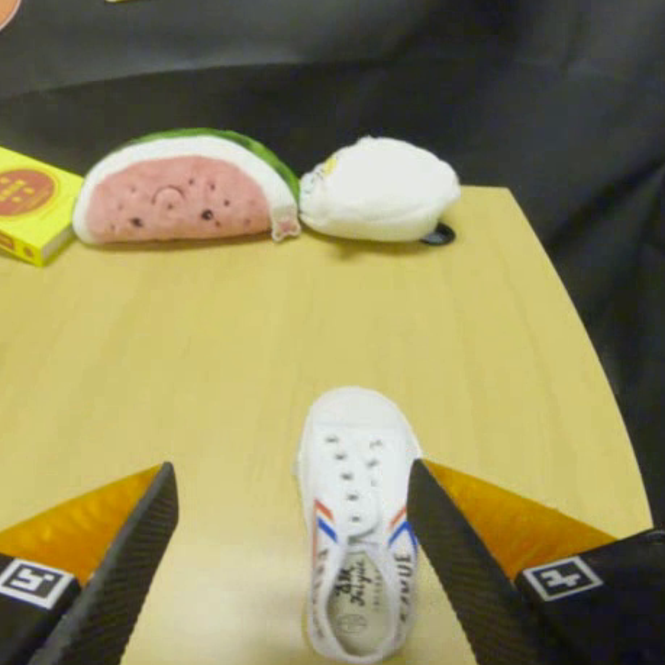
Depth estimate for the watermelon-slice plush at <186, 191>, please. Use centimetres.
roughly 54.4 centimetres
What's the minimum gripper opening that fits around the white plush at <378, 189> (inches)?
roughly 7.6 inches
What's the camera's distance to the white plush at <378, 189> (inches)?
roughly 20.6 inches
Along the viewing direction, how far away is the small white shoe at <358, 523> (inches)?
roughly 9.0 inches
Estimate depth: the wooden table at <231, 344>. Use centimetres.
roughly 43.7 centimetres
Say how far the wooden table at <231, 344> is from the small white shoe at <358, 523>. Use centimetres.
roughly 24.7 centimetres
